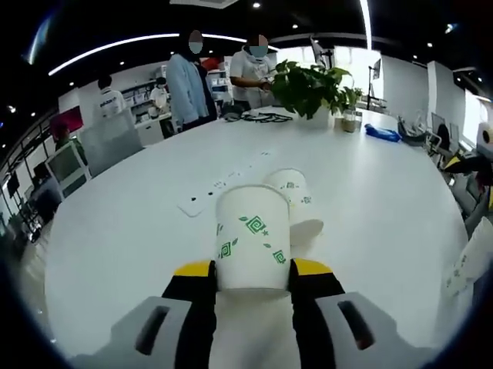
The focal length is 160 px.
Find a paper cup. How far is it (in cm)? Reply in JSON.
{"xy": [252, 241], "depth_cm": 9.8}
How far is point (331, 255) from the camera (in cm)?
17.1
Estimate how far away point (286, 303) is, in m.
0.132
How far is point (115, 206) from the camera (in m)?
0.296
